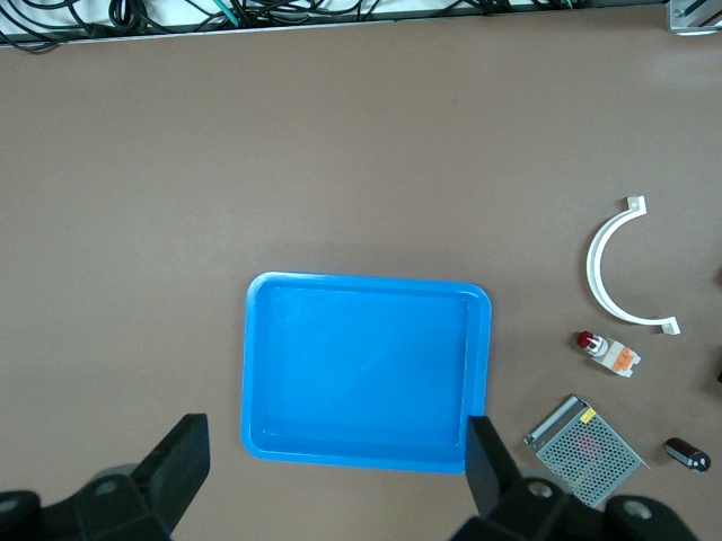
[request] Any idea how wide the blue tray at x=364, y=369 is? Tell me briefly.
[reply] For the blue tray at x=364, y=369, the width is 33.2 centimetres.
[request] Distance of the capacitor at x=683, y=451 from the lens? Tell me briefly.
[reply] The capacitor at x=683, y=451 has a depth from the camera of 59.5 centimetres.
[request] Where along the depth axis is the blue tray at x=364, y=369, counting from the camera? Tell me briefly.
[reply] The blue tray at x=364, y=369 appears at a camera distance of 62.9 centimetres.
